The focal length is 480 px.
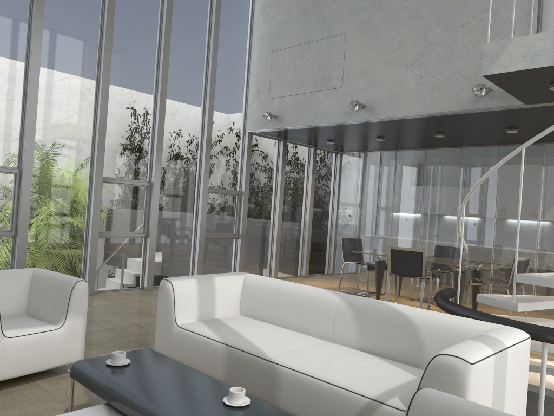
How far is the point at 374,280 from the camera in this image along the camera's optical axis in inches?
384

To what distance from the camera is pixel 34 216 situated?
6092 millimetres

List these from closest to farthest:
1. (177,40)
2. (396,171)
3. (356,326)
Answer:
(356,326) → (177,40) → (396,171)

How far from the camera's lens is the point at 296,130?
8.12m

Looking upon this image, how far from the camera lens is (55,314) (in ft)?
11.6

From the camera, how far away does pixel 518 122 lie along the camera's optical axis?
628 cm

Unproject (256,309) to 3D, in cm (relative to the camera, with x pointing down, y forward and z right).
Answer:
(87, 412, -18)

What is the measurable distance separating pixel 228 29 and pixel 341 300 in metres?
6.10

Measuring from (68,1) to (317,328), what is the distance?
5.41 m

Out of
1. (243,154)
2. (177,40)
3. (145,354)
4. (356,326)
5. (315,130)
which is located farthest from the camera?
(243,154)

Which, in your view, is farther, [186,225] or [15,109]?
[186,225]

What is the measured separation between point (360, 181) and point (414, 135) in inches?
96.6

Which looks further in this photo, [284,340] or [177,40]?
[177,40]

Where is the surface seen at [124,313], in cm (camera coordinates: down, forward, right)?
(123, 559, -178)

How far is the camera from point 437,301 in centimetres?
396

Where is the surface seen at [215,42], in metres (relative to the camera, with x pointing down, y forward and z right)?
(-2.72, 7.89, -1.02)

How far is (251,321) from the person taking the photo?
13.1ft

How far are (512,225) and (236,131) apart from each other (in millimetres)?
4932

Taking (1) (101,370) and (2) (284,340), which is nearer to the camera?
(1) (101,370)

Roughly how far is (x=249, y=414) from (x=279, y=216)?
7062mm

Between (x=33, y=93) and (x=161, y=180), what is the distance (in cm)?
216

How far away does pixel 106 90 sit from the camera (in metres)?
6.59

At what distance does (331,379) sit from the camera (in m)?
2.75
